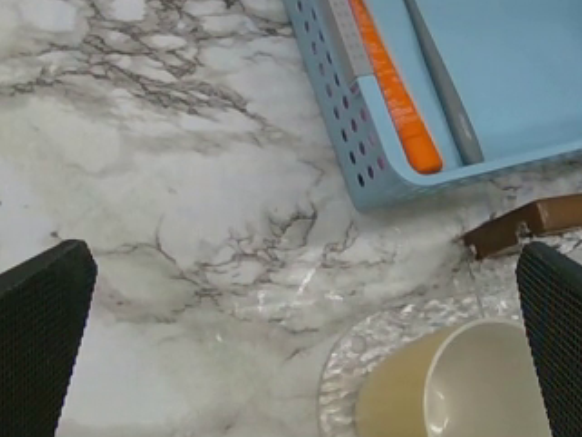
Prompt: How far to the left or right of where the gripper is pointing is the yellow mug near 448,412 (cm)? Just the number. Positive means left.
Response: -7.1

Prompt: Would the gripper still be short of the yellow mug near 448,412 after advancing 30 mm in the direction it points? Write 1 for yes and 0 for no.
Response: 1

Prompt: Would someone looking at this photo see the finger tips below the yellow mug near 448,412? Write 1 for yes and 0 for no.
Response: 0

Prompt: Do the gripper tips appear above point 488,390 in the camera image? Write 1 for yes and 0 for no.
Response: 1

